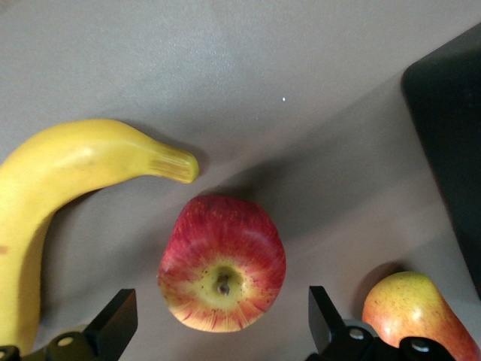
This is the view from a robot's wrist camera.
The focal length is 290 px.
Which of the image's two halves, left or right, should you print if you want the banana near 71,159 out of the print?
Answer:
right
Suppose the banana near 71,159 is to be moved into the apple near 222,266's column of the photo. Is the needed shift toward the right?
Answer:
yes
